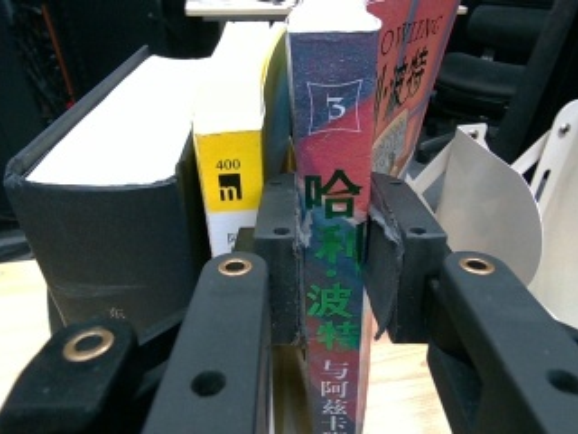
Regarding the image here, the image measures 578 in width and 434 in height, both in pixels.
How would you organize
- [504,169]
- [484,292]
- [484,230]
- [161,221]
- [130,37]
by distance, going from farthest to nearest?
[130,37], [484,230], [504,169], [161,221], [484,292]

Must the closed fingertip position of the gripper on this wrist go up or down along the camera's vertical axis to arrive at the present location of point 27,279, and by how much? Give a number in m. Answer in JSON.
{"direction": "down", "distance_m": 0.055}

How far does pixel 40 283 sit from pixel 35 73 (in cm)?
140.4

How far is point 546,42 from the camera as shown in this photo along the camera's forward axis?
1135 mm

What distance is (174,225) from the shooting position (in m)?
0.094

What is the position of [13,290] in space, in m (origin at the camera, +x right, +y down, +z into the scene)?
(-0.242, 0.064, 0.352)

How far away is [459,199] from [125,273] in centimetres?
23.3

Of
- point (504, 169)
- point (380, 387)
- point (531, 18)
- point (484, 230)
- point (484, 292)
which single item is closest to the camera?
point (484, 292)

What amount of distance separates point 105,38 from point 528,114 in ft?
5.090

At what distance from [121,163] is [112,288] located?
31mm

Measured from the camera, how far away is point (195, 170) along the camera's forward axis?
0.104 m

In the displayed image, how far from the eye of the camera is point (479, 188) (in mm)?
245

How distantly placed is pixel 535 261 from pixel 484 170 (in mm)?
63

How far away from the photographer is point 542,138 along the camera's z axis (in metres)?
0.277

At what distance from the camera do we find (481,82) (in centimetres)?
160.3

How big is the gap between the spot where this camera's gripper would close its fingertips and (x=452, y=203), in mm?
194

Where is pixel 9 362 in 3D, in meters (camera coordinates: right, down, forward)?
(-0.203, 0.106, 0.291)

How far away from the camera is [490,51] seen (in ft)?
6.393

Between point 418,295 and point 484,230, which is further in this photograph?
point 484,230

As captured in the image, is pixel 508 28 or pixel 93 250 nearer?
pixel 93 250

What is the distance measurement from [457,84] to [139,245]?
71.97 inches

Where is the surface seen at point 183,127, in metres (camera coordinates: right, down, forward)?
(-0.031, -0.027, 0.119)

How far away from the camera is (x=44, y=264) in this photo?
3.87 inches

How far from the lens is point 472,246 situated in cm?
25.9

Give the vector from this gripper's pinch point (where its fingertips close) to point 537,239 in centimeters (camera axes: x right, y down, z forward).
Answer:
(11.9, 1.0, 9.3)

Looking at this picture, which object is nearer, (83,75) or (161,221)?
(161,221)

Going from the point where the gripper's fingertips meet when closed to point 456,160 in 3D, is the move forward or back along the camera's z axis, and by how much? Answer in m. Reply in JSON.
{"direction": "forward", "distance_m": 0.154}
